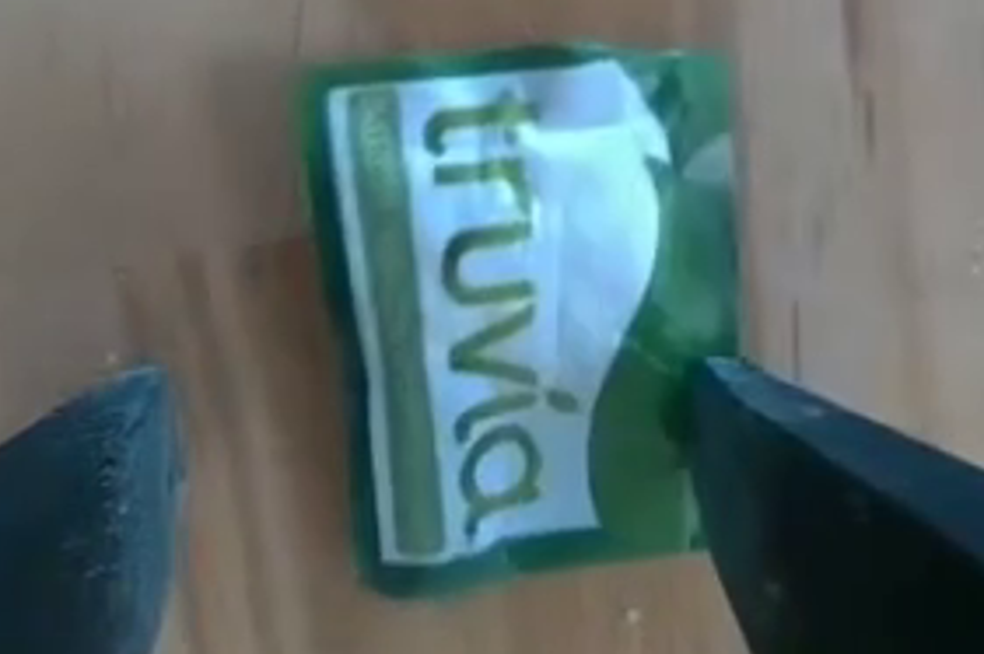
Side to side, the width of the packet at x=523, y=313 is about 4 centimetres.
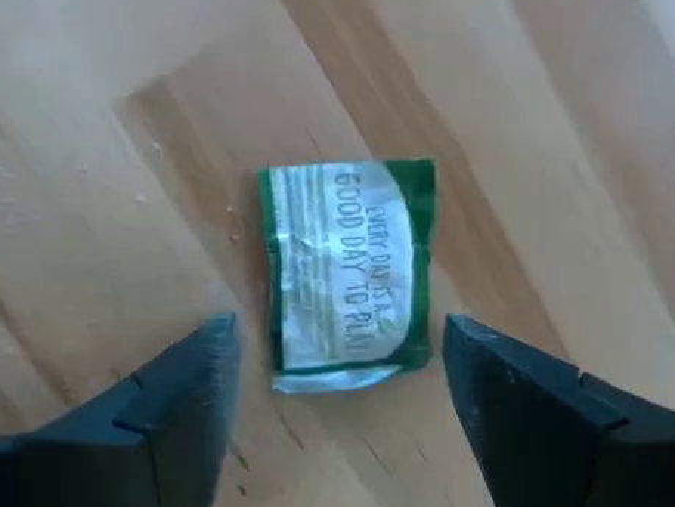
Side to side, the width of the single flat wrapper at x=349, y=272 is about 4 centimetres.
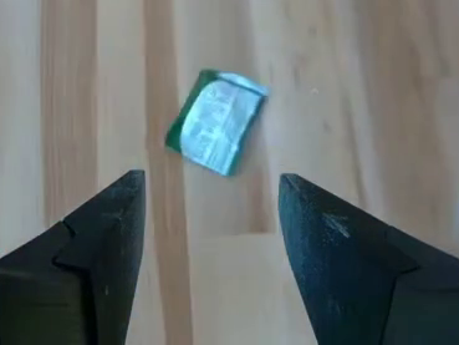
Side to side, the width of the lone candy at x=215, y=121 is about 4 centimetres.
